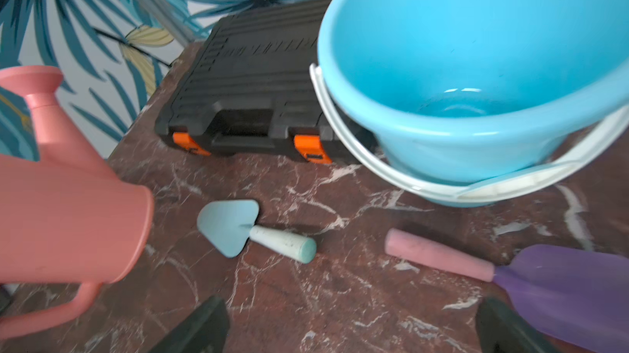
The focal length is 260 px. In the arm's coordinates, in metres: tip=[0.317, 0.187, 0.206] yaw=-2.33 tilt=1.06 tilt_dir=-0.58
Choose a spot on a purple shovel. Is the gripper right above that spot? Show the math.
Purple shovel: at (574, 291)
Going straight down, the gripper lands at: (413, 327)
Offset right in the image ≈ 0.141 m
Offset up in the image ≈ 0.025 m
Image right, in the arm's axes = (cos(yaw), sin(yaw)) = (cos(-2.33), sin(-2.33)) = (-0.688, -0.725)
Image up, in the arm's axes = (-sin(yaw), cos(yaw)) = (0.725, -0.688)
Move = offset right × image right + offset up × image up = 0.141 × (-0.688, -0.725) + 0.025 × (0.725, -0.688) = (-0.079, -0.119) m
New position = tip + move = (0.317, 0.187) + (-0.079, -0.119) = (0.238, 0.068) m
Distance to move = √((-0.079)² + (-0.119)²) = 0.143 m
Lined up (within 0.02 m)? 0.143 ≥ 0.02, so no
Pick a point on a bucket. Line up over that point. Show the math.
Bucket: at (492, 41)
Going straight down, the gripper lands at: (413, 327)
Offset right in the image ≈ 0.126 m
Offset up in the image ≈ 0.253 m
Image right, in the arm's axes = (cos(yaw), sin(yaw)) = (cos(-2.33), sin(-2.33)) = (-0.688, -0.725)
Image up, in the arm's axes = (-sin(yaw), cos(yaw)) = (0.725, -0.688)
Move = offset right × image right + offset up × image up = 0.126 × (-0.688, -0.725) + 0.253 × (0.725, -0.688) = (0.097, -0.265) m
New position = tip + move = (0.317, 0.187) + (0.097, -0.265) = (0.414, -0.078) m
Distance to move = √(0.097² + (-0.265)²) = 0.282 m
Lined up to begin with (within 0.02 m)? 0.282 ≥ 0.02, so no
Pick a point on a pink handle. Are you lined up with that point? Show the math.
Pink handle: at (407, 246)
Going straight down, the gripper lands at: (413, 327)
Offset right in the image ≈ 0.006 m, after correcting for the viewing angle (in raw pixels, the point is left of the landing spot)
Offset up in the image ≈ 0.065 m
Image right, in the arm's axes = (cos(yaw), sin(yaw)) = (cos(-2.33), sin(-2.33)) = (-0.688, -0.725)
Image up, in the arm's axes = (-sin(yaw), cos(yaw)) = (0.725, -0.688)
Move = offset right × image right + offset up × image up = 0.006 × (-0.688, -0.725) + 0.065 × (0.725, -0.688) = (0.043, -0.049) m
New position = tip + move = (0.317, 0.187) + (0.043, -0.049) = (0.360, 0.138) m
Distance to move = √(0.043² + (-0.049)²) = 0.065 m
Lined up (within 0.02 m)? 0.065 ≥ 0.02, so no
